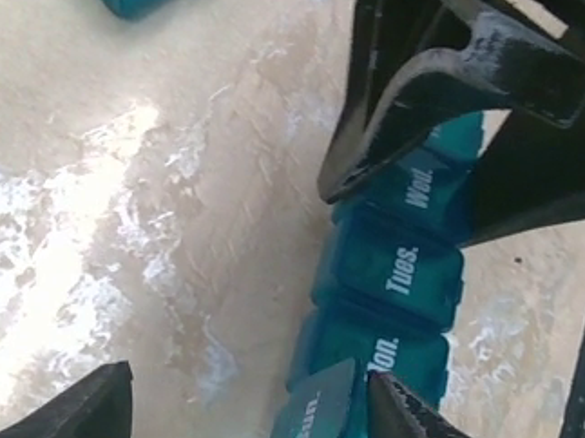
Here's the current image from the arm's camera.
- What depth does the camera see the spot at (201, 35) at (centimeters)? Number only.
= 29.1
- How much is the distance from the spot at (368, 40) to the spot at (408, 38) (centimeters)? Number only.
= 2.3
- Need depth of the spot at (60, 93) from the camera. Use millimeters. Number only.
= 267
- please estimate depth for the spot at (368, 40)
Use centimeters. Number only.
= 20.6
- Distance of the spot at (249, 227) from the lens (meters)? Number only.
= 0.272
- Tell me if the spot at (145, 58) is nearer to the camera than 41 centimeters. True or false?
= True.
